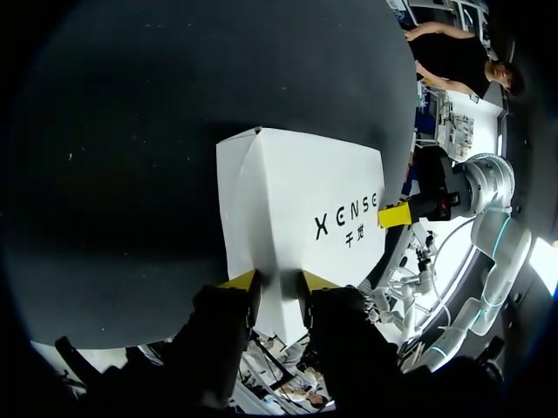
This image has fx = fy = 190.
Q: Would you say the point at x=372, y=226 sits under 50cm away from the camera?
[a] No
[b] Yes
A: [b]
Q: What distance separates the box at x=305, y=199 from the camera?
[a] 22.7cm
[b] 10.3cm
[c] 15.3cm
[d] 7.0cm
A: [b]
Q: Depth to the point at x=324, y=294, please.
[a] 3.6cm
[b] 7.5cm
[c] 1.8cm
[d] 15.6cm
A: [b]
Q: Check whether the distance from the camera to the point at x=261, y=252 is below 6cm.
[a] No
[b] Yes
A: [a]
